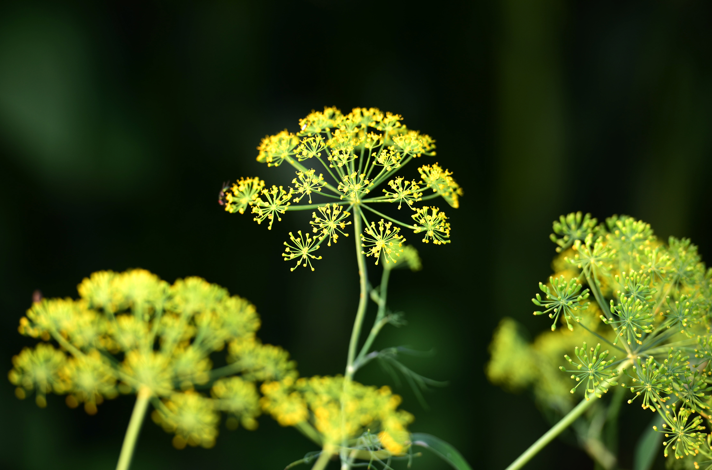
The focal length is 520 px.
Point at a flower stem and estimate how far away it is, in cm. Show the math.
Position in the image: (361, 297)
Opposite edges: (345, 384), (359, 208)
Span in the image = sqrt((359 - 345)**2 + (384 - 208)**2) = 177 px
Physical span ~ 6.7 cm
Distance from the camera = focal length * physical span / span in the image = 520 * 6.7 / 177 = 19.7 cm
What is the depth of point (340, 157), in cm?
17.9
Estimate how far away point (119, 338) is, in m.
0.259
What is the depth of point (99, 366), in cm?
26.4
